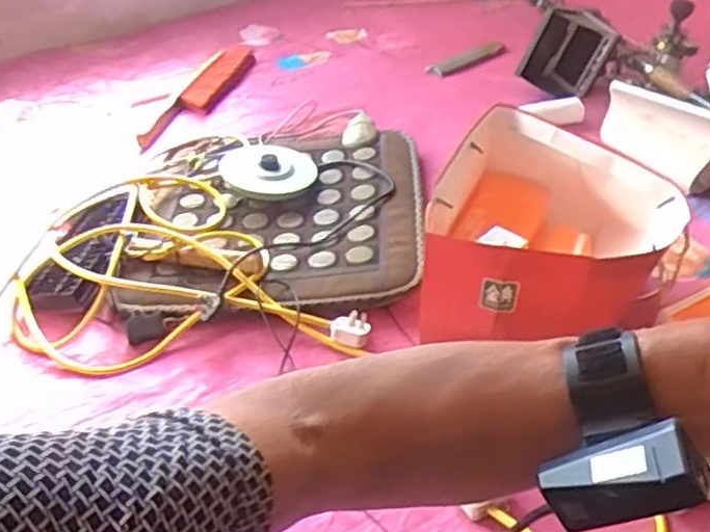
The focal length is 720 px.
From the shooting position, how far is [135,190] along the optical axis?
109.4 cm

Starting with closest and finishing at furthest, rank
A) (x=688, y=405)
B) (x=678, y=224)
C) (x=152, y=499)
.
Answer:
(x=152, y=499)
(x=688, y=405)
(x=678, y=224)

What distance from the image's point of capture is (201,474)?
0.302m

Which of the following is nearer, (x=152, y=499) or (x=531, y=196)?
(x=152, y=499)

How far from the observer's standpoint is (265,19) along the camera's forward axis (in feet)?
5.895

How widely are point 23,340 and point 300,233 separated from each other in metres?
0.405

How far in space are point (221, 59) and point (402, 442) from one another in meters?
1.308

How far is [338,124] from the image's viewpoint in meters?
1.330

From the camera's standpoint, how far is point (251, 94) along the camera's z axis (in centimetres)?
145.3

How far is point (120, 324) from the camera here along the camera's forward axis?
96.8 cm

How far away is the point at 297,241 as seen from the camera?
3.456 ft

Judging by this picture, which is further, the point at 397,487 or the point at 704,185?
the point at 704,185

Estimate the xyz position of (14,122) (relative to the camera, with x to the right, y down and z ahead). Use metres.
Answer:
(-0.703, -0.297, 1.493)

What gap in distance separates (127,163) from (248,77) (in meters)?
0.304

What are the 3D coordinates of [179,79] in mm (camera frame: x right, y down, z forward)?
(-360, -382, 1481)

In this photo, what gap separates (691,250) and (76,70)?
1.301 m

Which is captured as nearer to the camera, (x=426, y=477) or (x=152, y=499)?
(x=152, y=499)

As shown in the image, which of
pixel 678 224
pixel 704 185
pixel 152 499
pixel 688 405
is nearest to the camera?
pixel 152 499

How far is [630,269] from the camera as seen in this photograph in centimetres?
75.4

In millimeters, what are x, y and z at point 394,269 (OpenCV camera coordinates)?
(53, 5, 971)

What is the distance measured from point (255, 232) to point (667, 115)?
67.8cm

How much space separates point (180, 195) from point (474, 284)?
1.839ft

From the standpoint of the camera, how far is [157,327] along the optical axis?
95.8cm
